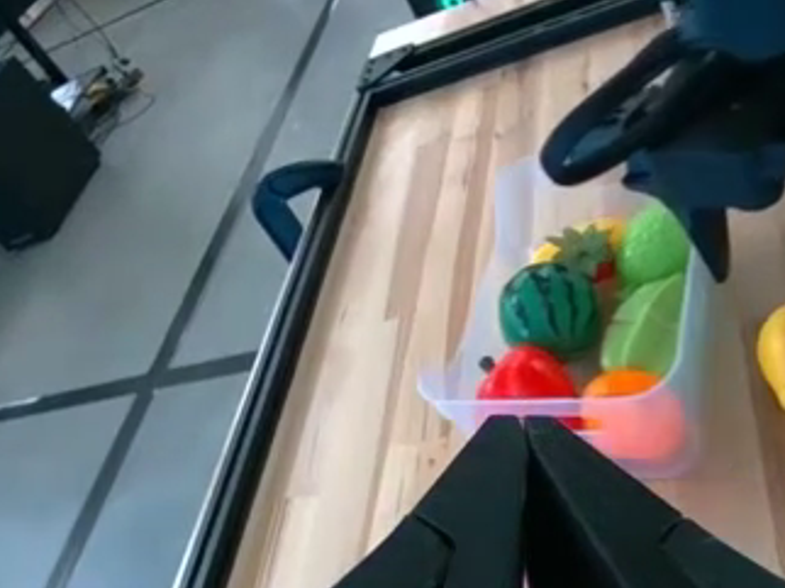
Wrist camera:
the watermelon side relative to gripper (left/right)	right
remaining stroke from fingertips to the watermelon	330 millimeters
